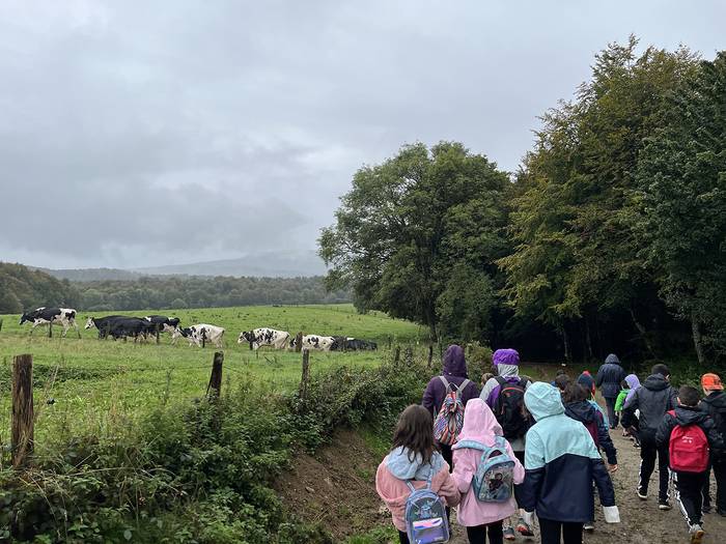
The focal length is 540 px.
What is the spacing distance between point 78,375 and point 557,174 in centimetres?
2513

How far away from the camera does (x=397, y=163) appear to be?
39250mm

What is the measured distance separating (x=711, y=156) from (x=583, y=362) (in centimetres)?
2147

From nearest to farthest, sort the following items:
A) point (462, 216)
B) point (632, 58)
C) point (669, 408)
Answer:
point (669, 408), point (632, 58), point (462, 216)

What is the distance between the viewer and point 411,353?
1705 cm

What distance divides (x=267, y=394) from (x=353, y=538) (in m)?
2.95

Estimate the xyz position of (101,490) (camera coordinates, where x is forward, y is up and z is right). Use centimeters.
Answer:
(523, -213, -255)

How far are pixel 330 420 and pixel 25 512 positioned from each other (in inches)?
239

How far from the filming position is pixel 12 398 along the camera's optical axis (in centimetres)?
515

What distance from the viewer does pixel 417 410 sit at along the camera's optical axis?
4992mm

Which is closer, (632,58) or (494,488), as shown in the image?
(494,488)

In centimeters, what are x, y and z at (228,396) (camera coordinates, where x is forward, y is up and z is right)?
(786, -182, -197)

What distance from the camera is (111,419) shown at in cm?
597

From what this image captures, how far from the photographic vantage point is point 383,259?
3938 cm

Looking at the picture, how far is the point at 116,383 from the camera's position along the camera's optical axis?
7.78 metres

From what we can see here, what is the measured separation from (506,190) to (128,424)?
34.9 m

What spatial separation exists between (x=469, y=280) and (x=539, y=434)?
29.1m

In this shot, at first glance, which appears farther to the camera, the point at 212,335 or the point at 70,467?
the point at 212,335

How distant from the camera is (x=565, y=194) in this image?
1073 inches

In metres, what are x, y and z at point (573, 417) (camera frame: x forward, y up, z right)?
(7.09, -1.92, 2.77)

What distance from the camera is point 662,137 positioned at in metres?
20.0

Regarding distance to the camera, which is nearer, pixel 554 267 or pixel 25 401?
pixel 25 401

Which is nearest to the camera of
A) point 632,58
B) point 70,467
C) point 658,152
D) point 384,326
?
point 70,467
